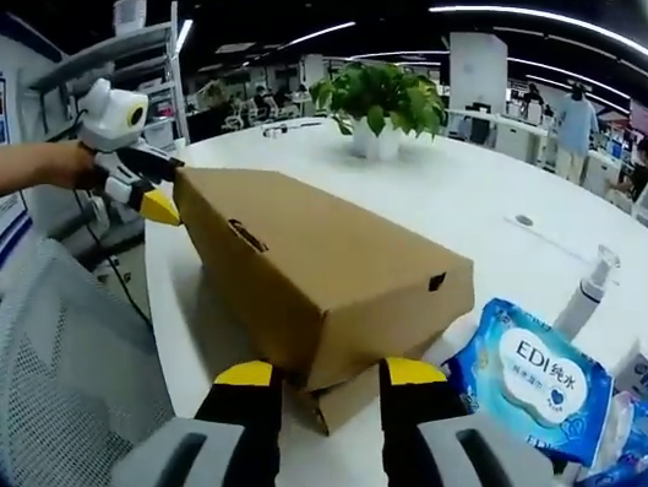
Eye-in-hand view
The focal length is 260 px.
Of the potted plant at (380,104) and the surface at (157,355), the more remote from the camera is the potted plant at (380,104).
The camera is separated from the surface at (199,283) by 31.5cm.
For the surface at (528,360) versus the surface at (532,195), the deeper object is the surface at (532,195).
The surface at (271,87) appears at a camera distance of 559.0cm.
The surface at (157,355) and the potted plant at (380,104) sit about 68.2cm from each other.
